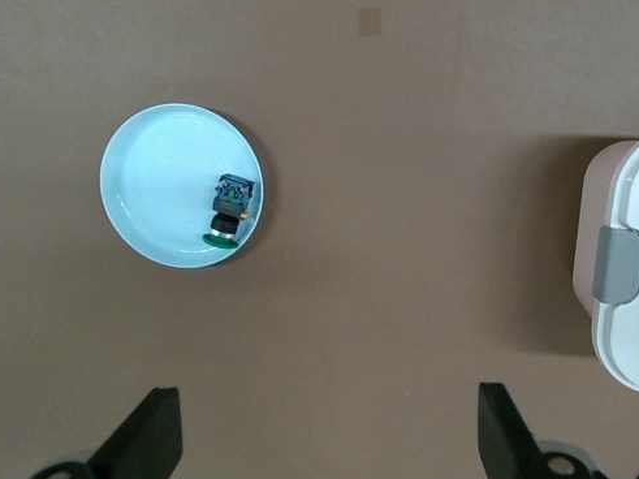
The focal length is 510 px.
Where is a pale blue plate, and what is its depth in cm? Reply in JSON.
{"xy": [168, 155], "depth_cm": 57.1}
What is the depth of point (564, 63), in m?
0.534
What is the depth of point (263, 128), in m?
0.562
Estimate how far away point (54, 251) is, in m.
0.600
